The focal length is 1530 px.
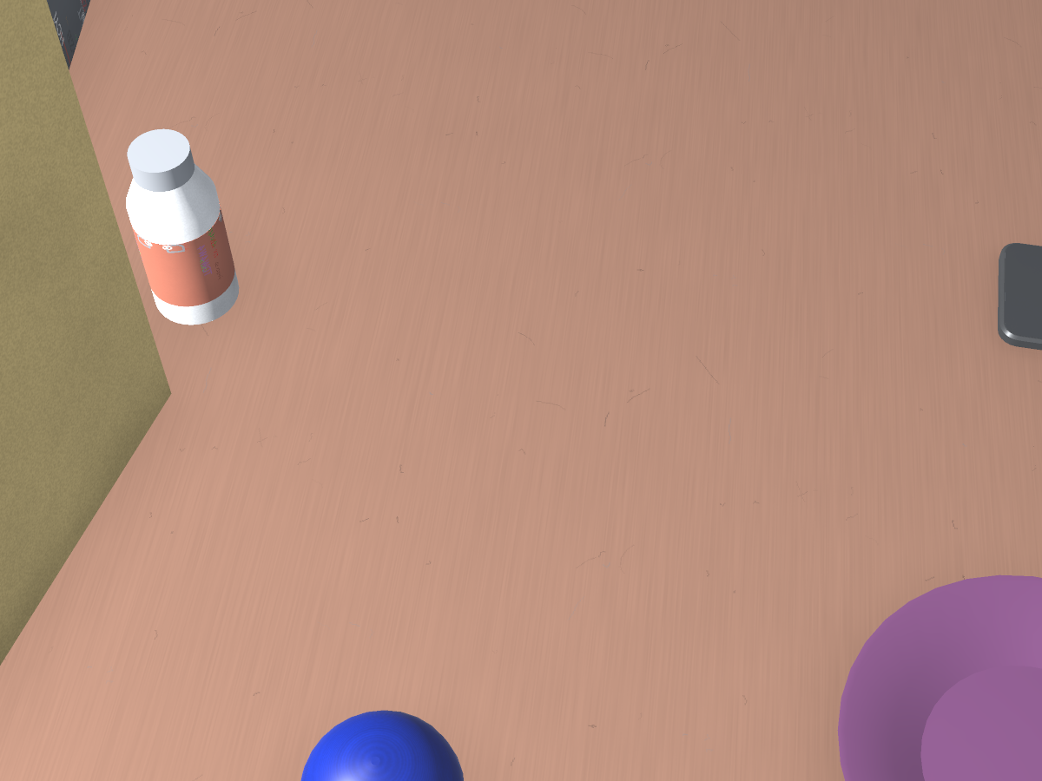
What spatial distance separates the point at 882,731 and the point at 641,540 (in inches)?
5.62

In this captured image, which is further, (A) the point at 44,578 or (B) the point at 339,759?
(A) the point at 44,578

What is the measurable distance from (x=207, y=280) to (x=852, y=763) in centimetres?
39.5

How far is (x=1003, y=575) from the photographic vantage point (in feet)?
2.265

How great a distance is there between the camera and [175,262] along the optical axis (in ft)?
2.518

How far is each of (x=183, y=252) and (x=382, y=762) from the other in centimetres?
29.8

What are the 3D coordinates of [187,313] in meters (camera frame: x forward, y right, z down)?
(0.800, -0.174, -0.040)

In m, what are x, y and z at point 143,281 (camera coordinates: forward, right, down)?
(0.826, -0.204, -0.059)

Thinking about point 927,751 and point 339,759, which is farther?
point 927,751

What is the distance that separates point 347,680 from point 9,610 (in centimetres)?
15.4

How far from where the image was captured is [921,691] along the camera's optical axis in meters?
0.669

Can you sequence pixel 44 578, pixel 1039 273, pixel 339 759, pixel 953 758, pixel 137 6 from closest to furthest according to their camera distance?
pixel 339 759 < pixel 953 758 < pixel 44 578 < pixel 1039 273 < pixel 137 6

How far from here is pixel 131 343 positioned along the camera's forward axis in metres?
0.723

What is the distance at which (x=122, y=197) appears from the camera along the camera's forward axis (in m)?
0.864

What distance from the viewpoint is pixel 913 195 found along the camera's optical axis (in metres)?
0.860

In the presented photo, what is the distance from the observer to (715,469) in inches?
29.49

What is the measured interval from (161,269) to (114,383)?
0.266 feet

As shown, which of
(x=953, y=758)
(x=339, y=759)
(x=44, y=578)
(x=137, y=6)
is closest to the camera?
(x=339, y=759)

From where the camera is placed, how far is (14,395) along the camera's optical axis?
63.6 centimetres

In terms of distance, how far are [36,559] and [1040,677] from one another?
453mm

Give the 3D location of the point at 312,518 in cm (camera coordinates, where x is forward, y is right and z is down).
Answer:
(73.4, -10.0, 6.2)

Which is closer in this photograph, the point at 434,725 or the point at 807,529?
the point at 434,725

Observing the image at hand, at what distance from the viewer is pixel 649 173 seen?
87.2 cm
